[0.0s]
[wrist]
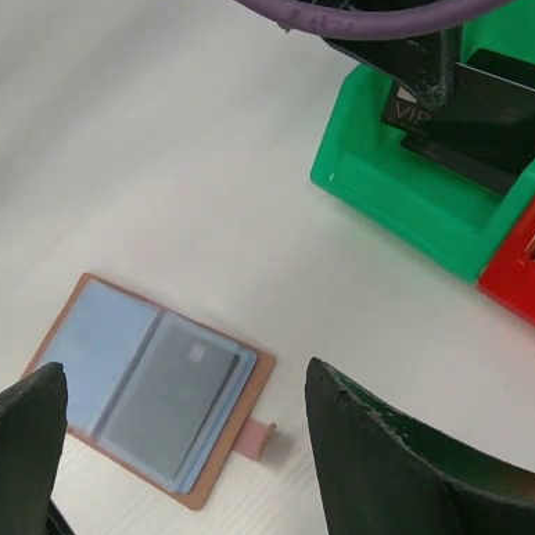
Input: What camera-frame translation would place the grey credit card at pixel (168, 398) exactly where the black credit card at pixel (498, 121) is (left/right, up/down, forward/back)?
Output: right 195 mm, up 167 mm, back 23 mm
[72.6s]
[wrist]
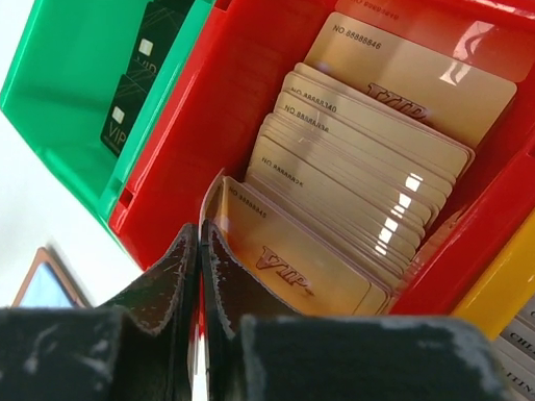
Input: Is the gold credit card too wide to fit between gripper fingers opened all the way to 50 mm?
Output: no
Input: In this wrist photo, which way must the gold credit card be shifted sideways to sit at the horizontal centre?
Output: left
